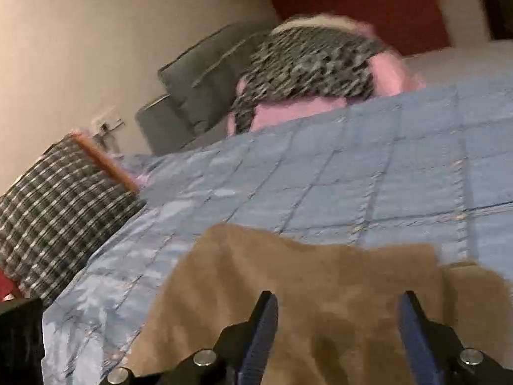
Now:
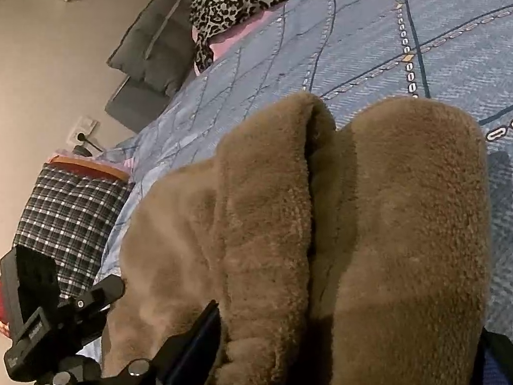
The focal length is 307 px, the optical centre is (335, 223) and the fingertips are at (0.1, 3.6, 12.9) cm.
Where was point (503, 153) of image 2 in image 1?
out of view
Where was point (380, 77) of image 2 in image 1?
[435, 226]
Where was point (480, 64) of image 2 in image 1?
out of view
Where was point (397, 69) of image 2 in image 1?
[450, 224]
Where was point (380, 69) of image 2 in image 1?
[435, 219]
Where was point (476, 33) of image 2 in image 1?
out of view
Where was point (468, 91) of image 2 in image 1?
[502, 260]
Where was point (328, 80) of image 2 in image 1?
[386, 208]
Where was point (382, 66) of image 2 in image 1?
[437, 216]
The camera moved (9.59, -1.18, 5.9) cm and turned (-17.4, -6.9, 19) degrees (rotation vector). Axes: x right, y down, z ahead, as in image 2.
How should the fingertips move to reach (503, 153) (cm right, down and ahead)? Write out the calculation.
Match in image 1: out of view, so can't triangulate
Estimated depth: about 13.9 cm
Right of the camera: about 8.7 cm
Down from the camera: about -3.6 cm
Offset = (right, down, depth) - fingertips = (8.7, -3.6, 13.9) - (0.1, 3.6, 12.9) = (8.6, -7.2, 1.0) cm
Would the fingertips close on that exact spot? no
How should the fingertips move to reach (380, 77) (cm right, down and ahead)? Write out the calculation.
Match in image 1: (435, 226)
Lens distortion: noticeable, but triangulation still works here
Corrected for the turn = (435, 226) rotated by (17.4, 6.9, -19) degrees = (464, 85)
Parallax in x = 464 - 380 = 84 px
Pixels from centre = 464 - 335 = 129 px
Depth = (focal length * move right - pixels from centre * move ahead) / parallax = (307 * 9.59 - 129 * 5.9) / 84 = (2944.13 - 761.1) / 84 = 2183.03 / 84 = 26.0 cm
Right of the camera: about 4.2 cm
Down from the camera: about -13.5 cm
Offset = (right, down, depth) - fingertips = (4.2, -13.5, 26.0) - (0.1, 3.6, 12.9) = (4.1, -17.1, 13.1) cm
Would the fingertips close on that exact spot? no
